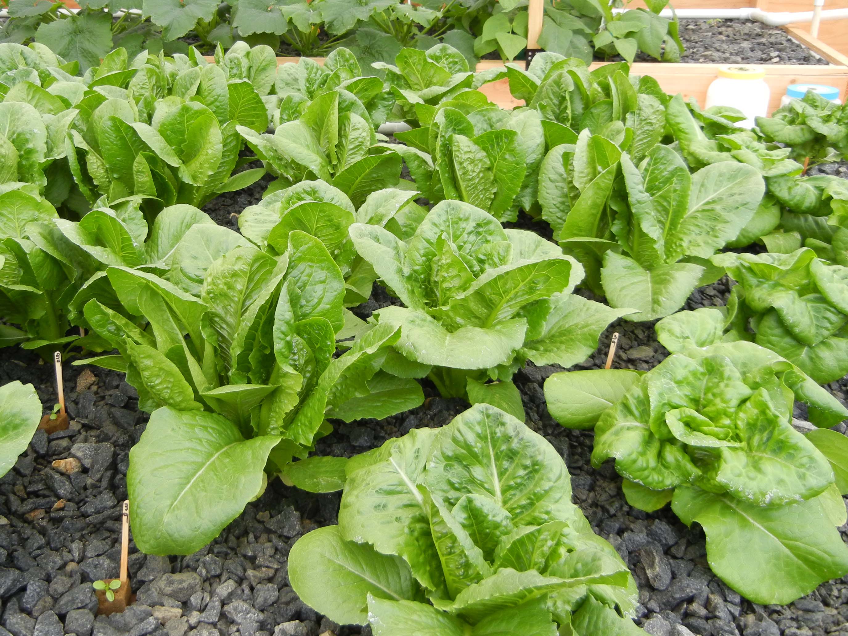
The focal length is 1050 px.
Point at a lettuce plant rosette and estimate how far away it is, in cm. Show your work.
Pixel: (235, 377)
Endpoints: (169, 551), (290, 232)
Size in pixels = sqrt((290 - 169)**2 + (551 - 232)**2) = 341 px
Physical size ~ 28.8 cm
Depth = focal length * physical size / size in pixels = 1050 * 28.8 / 341 = 88.7 cm
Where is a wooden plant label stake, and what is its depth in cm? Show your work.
Pixel: (122, 576)
Endpoints: (113, 613), (128, 500)
Size in pixels = sqrt((128 - 113)**2 + (613 - 500)**2) = 114 px
Physical size ~ 9.2 cm
Depth = focal length * physical size / size in pixels = 1050 * 9.2 / 114 = 84.7 cm
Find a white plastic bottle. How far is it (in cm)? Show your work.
Pixel: (741, 91)
Endpoints: (714, 79), (767, 104)
Size in pixels = sqrt((767 - 714)**2 + (104 - 79)**2) = 59 px
Physical size ~ 9.2 cm
Depth = focal length * physical size / size in pixels = 1050 * 9.2 / 59 = 163.7 cm
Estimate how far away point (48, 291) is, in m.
1.041
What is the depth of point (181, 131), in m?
1.178
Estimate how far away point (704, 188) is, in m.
1.126
